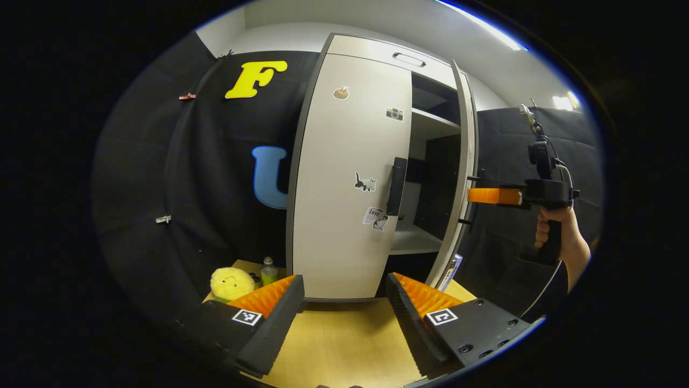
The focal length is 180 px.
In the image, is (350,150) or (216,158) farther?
(216,158)

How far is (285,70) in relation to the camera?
2.046ft

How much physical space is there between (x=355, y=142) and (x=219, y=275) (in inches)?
27.19

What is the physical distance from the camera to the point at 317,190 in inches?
14.74

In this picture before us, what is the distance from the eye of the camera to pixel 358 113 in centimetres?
35.7

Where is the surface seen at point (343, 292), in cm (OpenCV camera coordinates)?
(0.0, 32.8, 44.3)

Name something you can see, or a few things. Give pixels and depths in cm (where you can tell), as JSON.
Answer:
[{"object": "beige double-door shoe cabinet", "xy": [344, 183], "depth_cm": 38.2}, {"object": "pale wooden bench", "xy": [339, 345]}]

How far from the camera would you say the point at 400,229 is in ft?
2.220

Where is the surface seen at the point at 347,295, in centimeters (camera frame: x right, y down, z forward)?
(1.3, 34.5, 44.9)

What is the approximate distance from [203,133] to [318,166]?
0.719 metres

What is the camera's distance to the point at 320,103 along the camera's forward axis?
1.106 feet

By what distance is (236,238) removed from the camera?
733 millimetres

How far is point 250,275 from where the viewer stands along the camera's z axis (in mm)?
647

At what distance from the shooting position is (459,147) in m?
0.472

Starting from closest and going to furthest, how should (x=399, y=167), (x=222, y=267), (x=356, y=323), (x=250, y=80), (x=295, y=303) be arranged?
(x=295, y=303)
(x=399, y=167)
(x=356, y=323)
(x=250, y=80)
(x=222, y=267)

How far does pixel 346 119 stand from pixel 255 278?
30.74 inches

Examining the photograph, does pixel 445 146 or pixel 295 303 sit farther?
pixel 445 146

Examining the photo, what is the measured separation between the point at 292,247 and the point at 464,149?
0.469 metres
